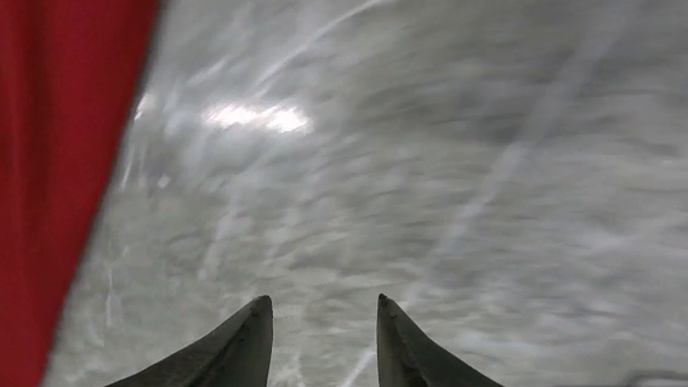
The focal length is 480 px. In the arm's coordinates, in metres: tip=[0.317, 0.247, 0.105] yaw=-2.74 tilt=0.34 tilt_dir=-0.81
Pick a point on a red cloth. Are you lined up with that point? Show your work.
Red cloth: pixel (45, 39)
Where the gripper would land: (354, 187)
Error right in the image ≈ -0.129 m
Error up in the image ≈ 0.065 m
Image right, in the arm's axes = (cos(yaw), sin(yaw)) = (cos(-2.74), sin(-2.74)) = (-0.920, -0.391)
Image up, in the arm's axes = (-sin(yaw), cos(yaw)) = (0.391, -0.920)
Move = error right × image right + error up × image up = -0.129 × (-0.920, -0.391) + 0.065 × (0.391, -0.920) = (0.144, -0.009) m
New position = tip + move = (0.317, 0.247) + (0.144, -0.009) = (0.461, 0.238) m
Length of the move = √(0.144² + (-0.009)²) = 0.144 m
Lined up (within 0.02 m)? 0.144 ≥ 0.02, so no
